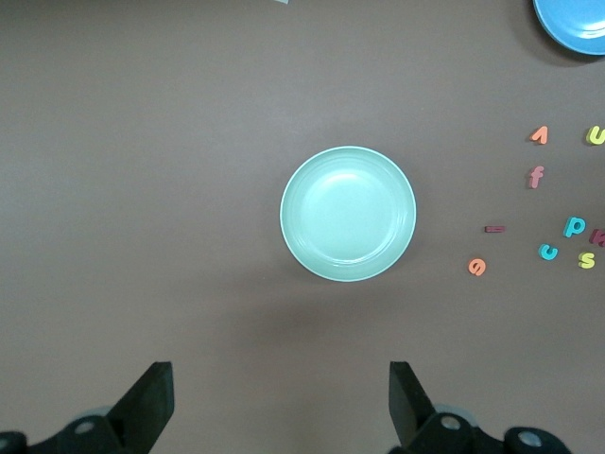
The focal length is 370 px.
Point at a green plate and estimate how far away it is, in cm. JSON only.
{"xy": [347, 213], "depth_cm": 54.9}
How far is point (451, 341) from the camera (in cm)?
58.3
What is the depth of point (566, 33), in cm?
51.2
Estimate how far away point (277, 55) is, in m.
0.52
